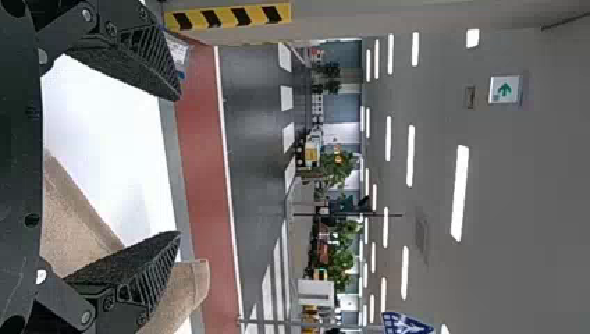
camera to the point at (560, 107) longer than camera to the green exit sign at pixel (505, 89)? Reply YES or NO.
NO
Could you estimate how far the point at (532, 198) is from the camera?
8.2 ft
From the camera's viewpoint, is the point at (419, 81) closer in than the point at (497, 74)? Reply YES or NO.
NO
